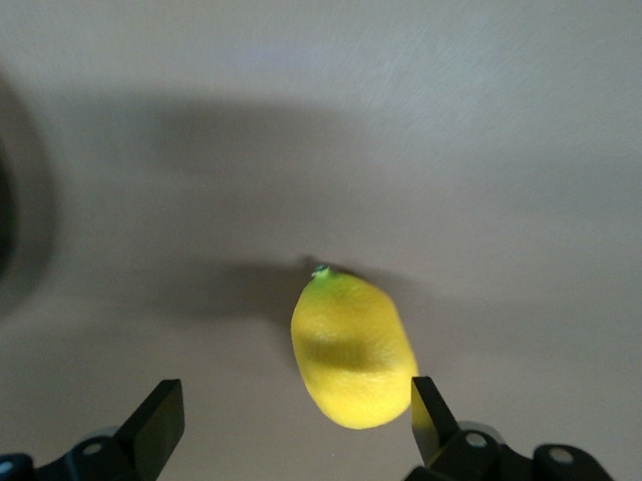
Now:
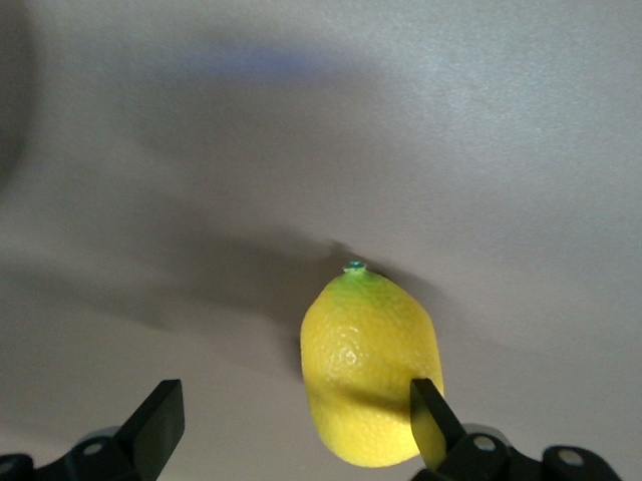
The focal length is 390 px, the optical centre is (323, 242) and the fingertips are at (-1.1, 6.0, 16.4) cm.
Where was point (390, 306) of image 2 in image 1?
[350, 295]
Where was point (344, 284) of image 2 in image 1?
[313, 285]
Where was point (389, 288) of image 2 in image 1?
[349, 281]
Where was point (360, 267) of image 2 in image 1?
[324, 269]
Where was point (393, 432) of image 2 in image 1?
[370, 392]
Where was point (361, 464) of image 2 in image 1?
[355, 426]
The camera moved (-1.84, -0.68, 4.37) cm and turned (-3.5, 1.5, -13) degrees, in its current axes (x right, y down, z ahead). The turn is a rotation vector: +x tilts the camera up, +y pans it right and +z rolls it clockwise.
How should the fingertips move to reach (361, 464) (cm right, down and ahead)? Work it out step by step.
Match in image 1: (355, 426)
Lens distortion: small
Corrected for the turn = (355, 426) rotated by (3.5, -1.5, 13) degrees = (306, 399)
Parallax in y = 399 - 464 = -65 px
Pixels from centre = 399 - 242 = 157 px
Depth = (focal length * move down - pixels from centre * move ahead) / parallax = (390 * (-0.68) - 157 * 4.37) / (-65) = (-265.2 - 686.09) / (-65) = -951.29 / (-65) = 14.6 cm
Right of the camera = (x - centre x) * depth / focal length = (361 - 323) * 14.6 / 390 = 1.4 cm
Down from the camera = (y - centre y) * depth / focal length = (464 - 242) * 14.6 / 390 = 8.3 cm
From the fingertips = (right, down, depth) - fingertips = (1.4, 8.3, 14.6) - (-1.1, 6.0, 16.4) = (2.5, 2.3, -1.8) cm
Would the fingertips close on that exact spot? no
